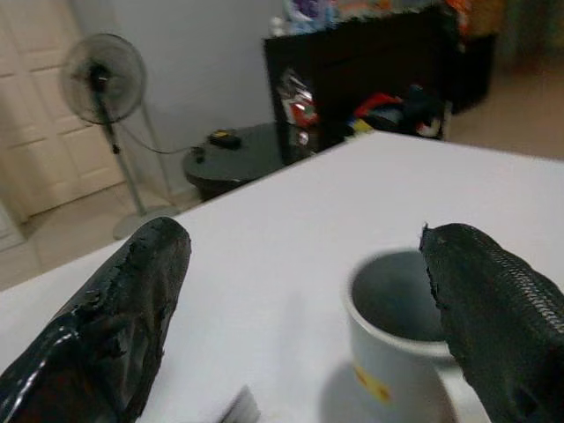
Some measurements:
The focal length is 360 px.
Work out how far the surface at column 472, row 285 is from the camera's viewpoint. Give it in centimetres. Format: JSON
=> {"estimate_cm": 7.4}
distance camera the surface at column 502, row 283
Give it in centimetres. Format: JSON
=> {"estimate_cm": 6.7}
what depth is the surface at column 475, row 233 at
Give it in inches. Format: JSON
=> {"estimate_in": 3.2}
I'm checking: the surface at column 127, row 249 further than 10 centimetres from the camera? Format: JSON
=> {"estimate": false}
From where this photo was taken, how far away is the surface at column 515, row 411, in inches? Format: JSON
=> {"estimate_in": 2.6}
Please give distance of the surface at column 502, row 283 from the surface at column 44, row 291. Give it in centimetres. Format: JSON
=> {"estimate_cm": 44.3}
